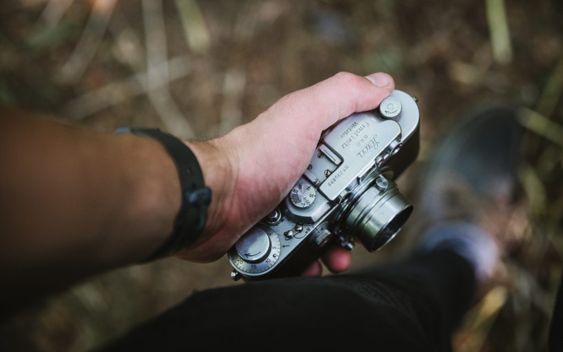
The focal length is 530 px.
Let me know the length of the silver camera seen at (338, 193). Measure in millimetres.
132
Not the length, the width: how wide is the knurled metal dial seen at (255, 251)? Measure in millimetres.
28
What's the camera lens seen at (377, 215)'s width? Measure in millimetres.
34
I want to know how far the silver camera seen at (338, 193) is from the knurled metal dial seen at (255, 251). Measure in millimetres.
53
